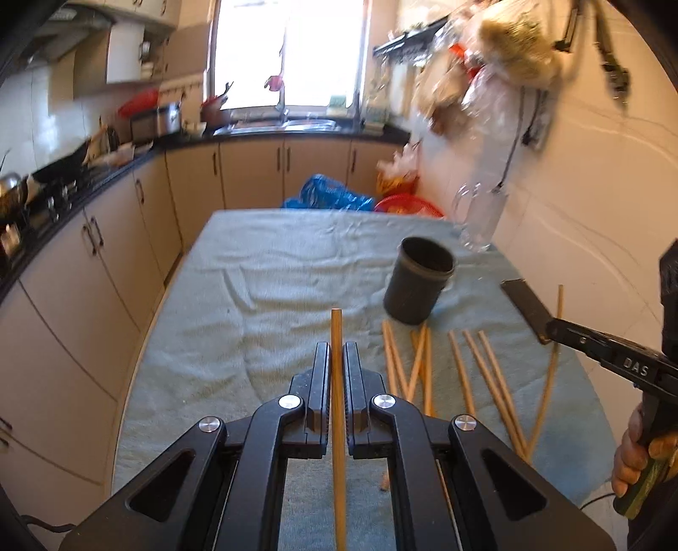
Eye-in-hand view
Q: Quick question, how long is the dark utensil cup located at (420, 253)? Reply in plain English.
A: About 5 inches.
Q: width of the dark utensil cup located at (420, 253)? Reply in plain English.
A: 3 inches, roughly.
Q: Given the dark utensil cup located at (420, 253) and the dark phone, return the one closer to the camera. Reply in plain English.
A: It's the dark utensil cup.
